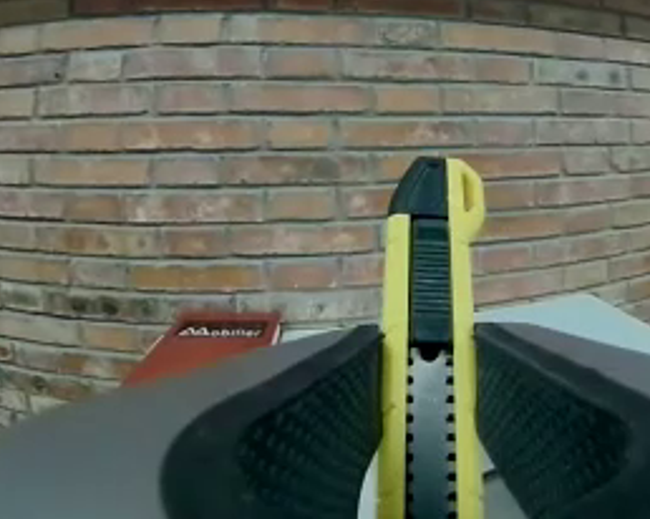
Between the spot at pixel (x=421, y=177) and the spot at pixel (x=306, y=114), the one lying at greater depth is the spot at pixel (x=306, y=114).
Between the spot at pixel (x=404, y=195) and the spot at pixel (x=578, y=175), the one lying at greater depth is the spot at pixel (x=578, y=175).
The spot at pixel (x=258, y=331) lies at roughly 58.9 centimetres from the camera.
